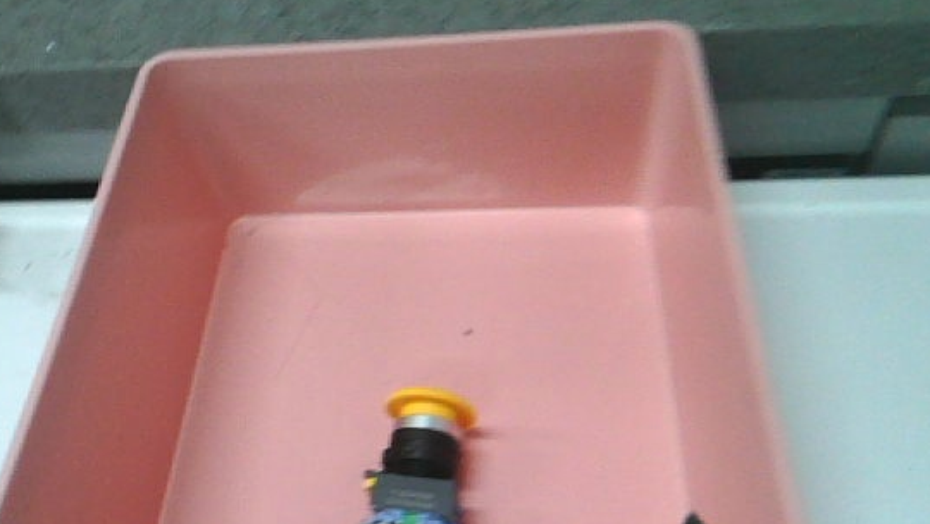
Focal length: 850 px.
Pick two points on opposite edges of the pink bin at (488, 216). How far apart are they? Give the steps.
True span ≈ 23.1 cm
Edge pixels: (28, 419), (767, 419)
Span in pixels = 767 - 28 = 739 px
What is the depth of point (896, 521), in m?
0.326
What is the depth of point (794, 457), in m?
0.344
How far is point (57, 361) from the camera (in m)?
0.293
